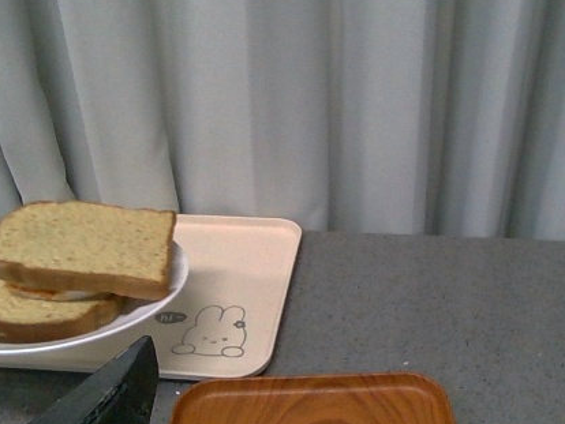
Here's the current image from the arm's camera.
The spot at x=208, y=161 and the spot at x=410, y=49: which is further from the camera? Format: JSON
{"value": "spot at x=208, y=161"}
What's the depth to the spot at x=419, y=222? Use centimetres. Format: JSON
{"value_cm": 66.7}
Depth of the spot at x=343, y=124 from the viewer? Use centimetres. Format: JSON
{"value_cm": 63.7}
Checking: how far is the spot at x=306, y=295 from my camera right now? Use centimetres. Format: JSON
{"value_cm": 57.3}
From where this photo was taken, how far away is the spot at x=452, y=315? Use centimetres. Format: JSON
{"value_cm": 52.8}
